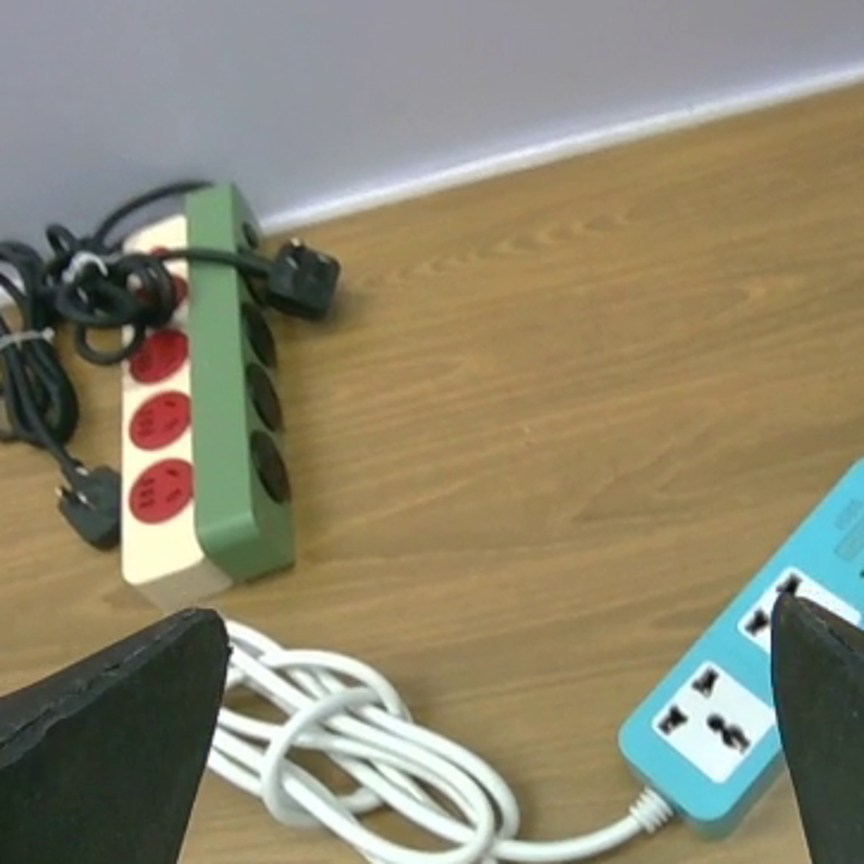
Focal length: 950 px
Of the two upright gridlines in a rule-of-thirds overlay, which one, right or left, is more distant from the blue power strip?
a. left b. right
a. left
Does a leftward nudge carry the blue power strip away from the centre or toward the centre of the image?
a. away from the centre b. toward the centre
b. toward the centre
